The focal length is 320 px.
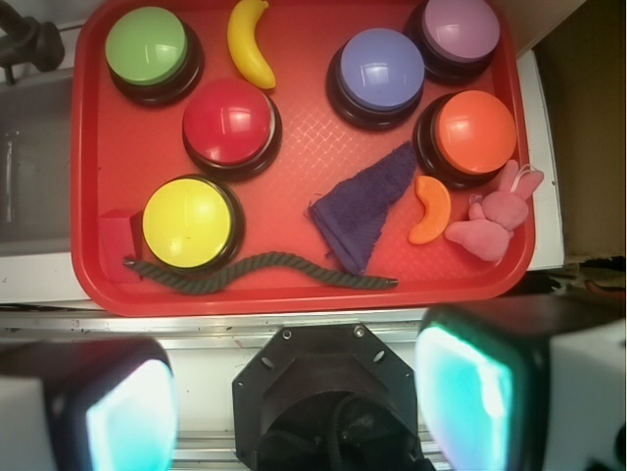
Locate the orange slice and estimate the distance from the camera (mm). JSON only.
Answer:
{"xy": [430, 208], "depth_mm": 279}

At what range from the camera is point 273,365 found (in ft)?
0.862

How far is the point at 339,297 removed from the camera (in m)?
0.274

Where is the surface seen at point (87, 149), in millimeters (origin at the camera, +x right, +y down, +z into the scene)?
(-189, -81, 279)

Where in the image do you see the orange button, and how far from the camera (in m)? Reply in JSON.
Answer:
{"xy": [473, 132], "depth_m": 0.259}

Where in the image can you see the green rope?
[265,260]

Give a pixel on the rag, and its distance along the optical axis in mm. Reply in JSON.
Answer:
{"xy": [364, 210], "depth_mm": 275}

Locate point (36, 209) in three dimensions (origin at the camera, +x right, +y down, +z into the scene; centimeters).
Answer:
(-24.4, -2.9, 28.6)

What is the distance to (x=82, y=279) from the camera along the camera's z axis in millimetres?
268

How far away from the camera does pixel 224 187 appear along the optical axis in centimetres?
27.3

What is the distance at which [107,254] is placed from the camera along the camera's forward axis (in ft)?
0.900

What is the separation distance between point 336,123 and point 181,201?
151mm

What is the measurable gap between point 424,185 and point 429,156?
26mm

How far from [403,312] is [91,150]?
0.314 meters

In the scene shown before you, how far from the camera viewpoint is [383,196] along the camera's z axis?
0.902 feet

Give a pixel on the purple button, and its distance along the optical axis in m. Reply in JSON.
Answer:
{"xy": [381, 71], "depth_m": 0.259}

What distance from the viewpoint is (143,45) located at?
257 millimetres

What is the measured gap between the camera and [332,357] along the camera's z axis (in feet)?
0.822

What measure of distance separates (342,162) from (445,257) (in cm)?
12.5
